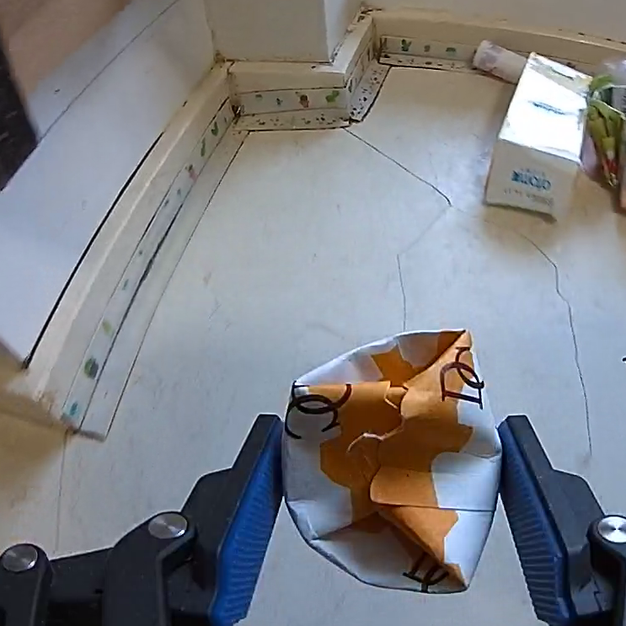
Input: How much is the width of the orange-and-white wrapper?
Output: 0.045 meters
